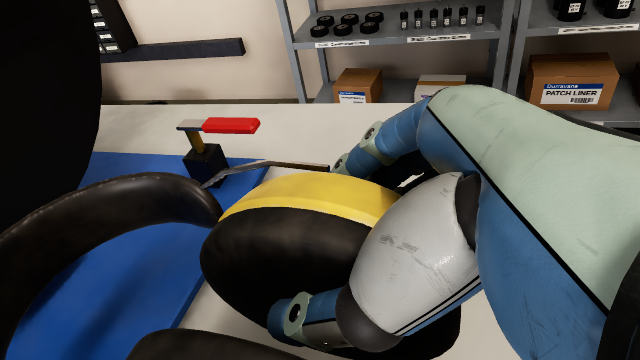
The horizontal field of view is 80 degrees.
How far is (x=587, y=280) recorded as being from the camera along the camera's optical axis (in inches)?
1.93

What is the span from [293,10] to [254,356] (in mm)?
2177

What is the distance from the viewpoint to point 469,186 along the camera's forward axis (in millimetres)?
75

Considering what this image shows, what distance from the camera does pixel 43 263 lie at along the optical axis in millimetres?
179

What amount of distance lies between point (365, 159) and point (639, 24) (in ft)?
5.46

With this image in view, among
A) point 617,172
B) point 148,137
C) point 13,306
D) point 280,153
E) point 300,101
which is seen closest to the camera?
point 617,172

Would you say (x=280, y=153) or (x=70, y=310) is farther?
(x=280, y=153)

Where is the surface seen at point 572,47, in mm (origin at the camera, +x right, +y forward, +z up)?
(1186, 1791, 622)

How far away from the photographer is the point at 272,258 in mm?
120

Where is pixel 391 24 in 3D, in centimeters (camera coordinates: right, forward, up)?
(31.5, 167.8, 68.4)

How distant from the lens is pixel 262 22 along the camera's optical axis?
213.9cm

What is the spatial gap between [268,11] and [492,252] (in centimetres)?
224.9

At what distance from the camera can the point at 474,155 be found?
0.08 m

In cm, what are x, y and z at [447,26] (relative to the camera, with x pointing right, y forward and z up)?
(51.6, 154.3, 62.1)

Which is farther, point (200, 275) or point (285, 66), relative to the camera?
point (285, 66)

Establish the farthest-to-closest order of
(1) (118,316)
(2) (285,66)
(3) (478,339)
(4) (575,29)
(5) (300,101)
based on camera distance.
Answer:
(2) (285,66)
(5) (300,101)
(4) (575,29)
(1) (118,316)
(3) (478,339)

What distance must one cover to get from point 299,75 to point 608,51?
1.43 m

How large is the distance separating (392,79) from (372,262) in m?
2.17

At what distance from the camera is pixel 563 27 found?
4.512 feet

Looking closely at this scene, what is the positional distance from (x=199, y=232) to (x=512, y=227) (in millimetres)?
331

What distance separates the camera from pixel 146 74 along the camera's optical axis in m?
2.63

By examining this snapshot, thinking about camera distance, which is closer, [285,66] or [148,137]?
[148,137]

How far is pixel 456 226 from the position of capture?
0.239 feet
